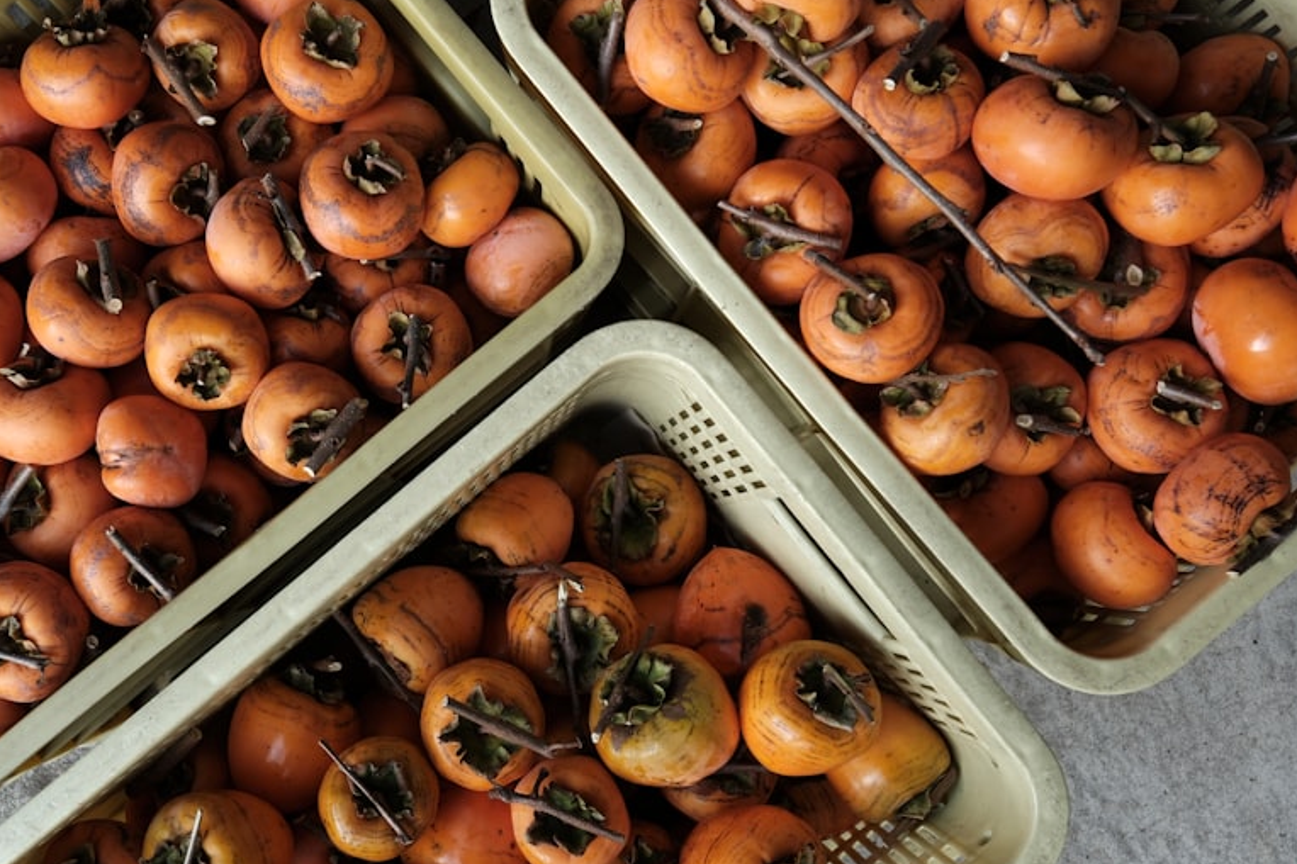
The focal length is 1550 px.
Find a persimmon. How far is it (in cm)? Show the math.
Location: (1185, 180)
Endpoints: (1111, 216), (1255, 146)
Size in the image = √((1255 − 1111)² + (216 − 146)²) = 160 px
Physical size ≈ 7.5 cm
Depth = focal length × physical size / size in the image = 1550 × 7.5 / 160 = 72.7 cm
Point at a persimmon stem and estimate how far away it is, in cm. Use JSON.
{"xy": [866, 134], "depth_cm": 71.9}
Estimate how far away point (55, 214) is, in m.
0.809
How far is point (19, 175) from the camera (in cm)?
77.6
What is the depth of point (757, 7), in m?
0.718
